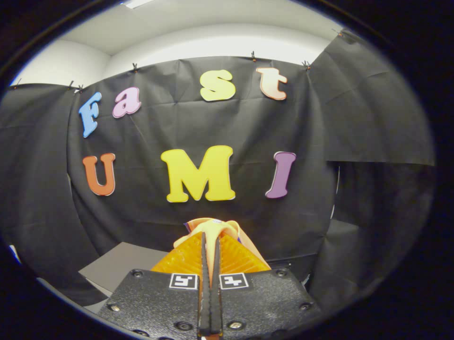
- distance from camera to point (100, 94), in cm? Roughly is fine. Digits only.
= 64
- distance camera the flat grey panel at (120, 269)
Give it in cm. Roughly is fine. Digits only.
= 29
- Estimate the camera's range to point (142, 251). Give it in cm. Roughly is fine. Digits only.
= 43
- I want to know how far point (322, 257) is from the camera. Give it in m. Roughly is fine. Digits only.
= 0.65
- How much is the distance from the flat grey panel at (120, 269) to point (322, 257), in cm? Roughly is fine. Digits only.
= 106
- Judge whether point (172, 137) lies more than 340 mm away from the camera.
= yep
